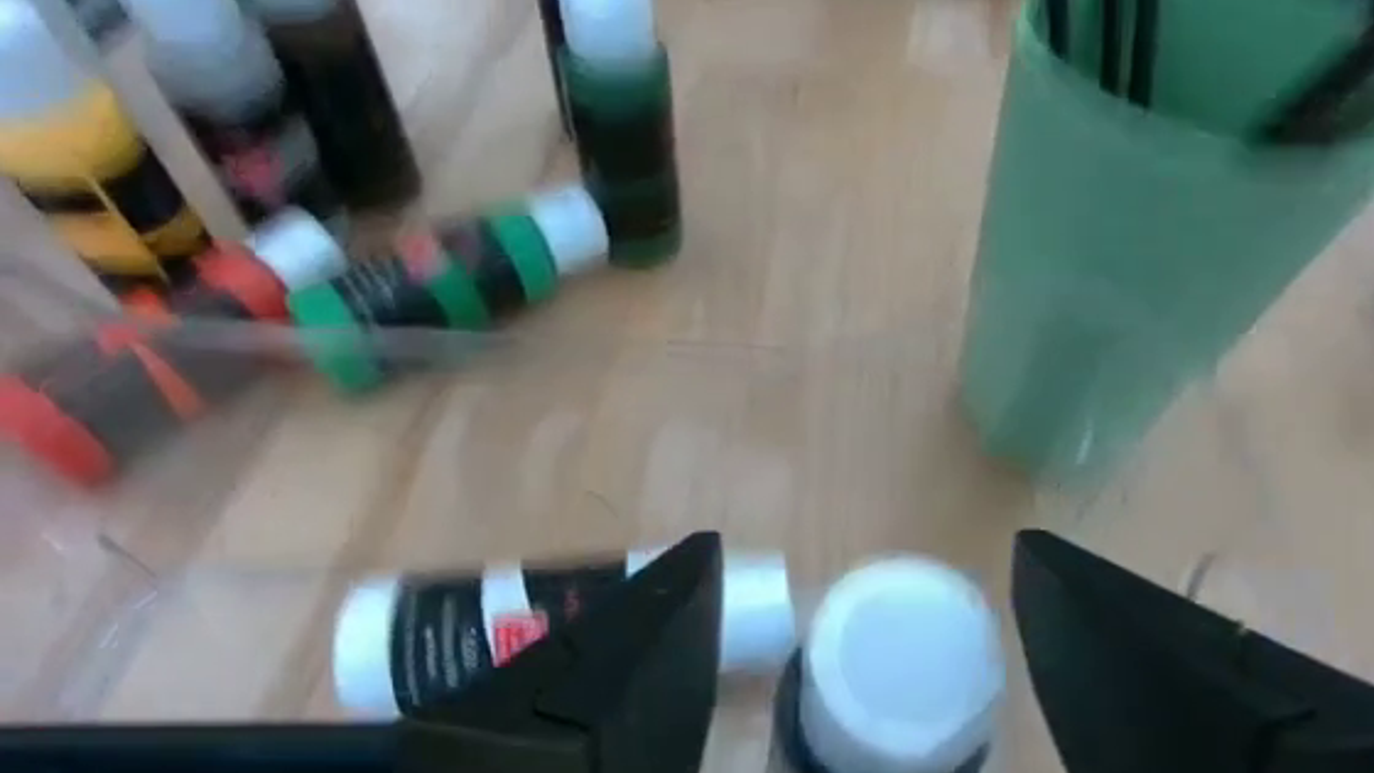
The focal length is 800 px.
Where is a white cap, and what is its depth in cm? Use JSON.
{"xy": [565, 212], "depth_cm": 27.0}
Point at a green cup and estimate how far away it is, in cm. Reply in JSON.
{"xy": [1159, 222], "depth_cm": 15.9}
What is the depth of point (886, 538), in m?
0.235
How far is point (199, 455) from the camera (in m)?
0.240
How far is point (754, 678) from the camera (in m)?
0.206
